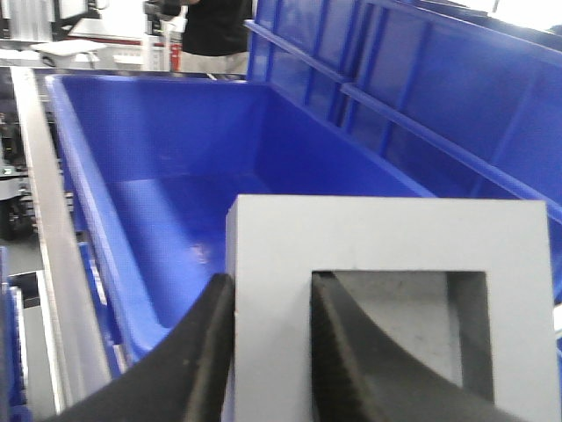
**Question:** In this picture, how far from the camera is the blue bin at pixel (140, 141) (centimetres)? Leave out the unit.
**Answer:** 66.1

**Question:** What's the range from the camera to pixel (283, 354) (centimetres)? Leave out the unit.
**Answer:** 10.0

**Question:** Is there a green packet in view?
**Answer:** no

